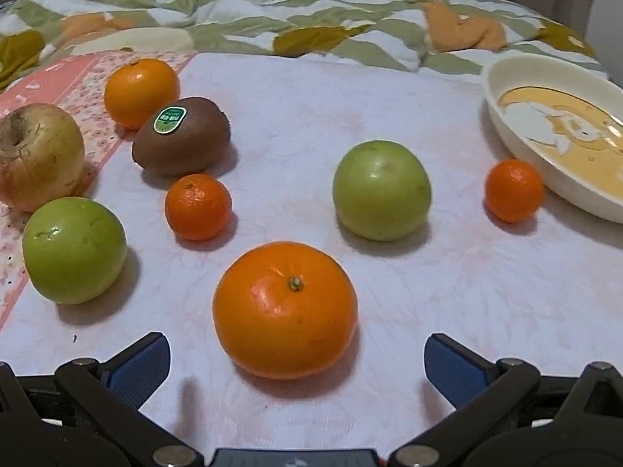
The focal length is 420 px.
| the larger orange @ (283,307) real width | 0.057 meters |
